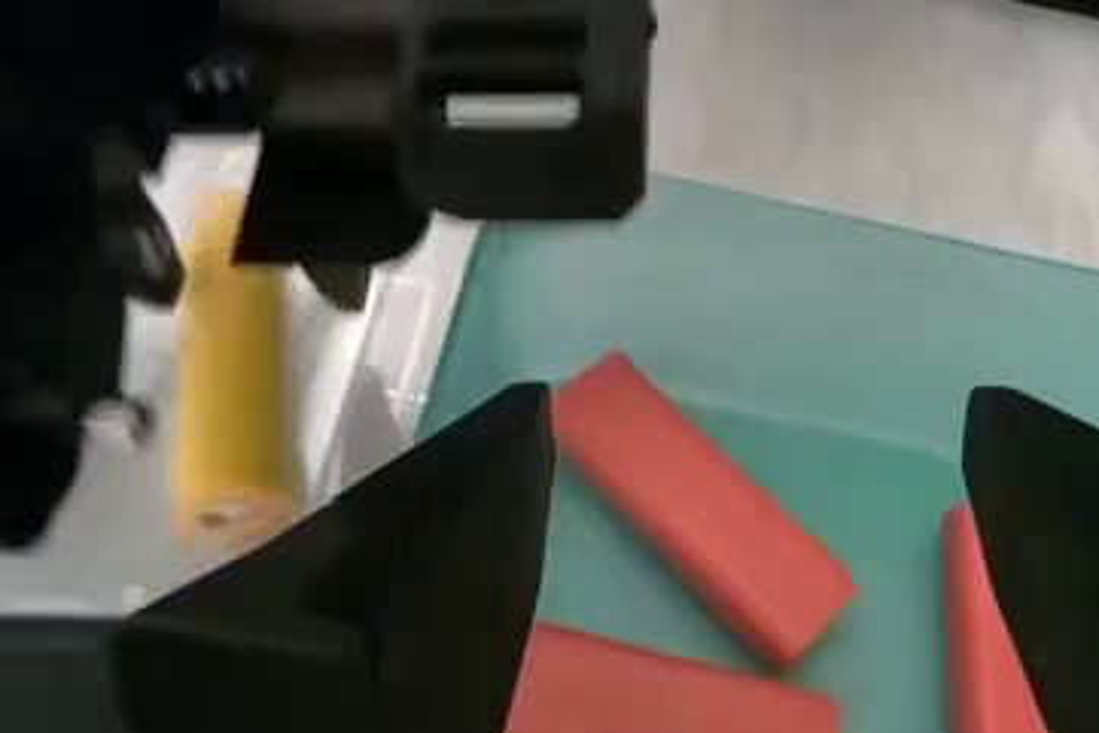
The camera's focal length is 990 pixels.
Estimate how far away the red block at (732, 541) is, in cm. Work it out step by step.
Actual span ≈ 7.4 cm
Edge pixels: (573, 383), (823, 632)
Span in pixels = √((823 − 573)² + (632 − 383)²) = 353 px
Distance = focal length × actual span / span in pixels = 990 × 7.4 / 353 = 20.8 cm
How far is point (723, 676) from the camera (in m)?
0.19
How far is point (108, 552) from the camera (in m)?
0.20
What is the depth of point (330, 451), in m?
0.22
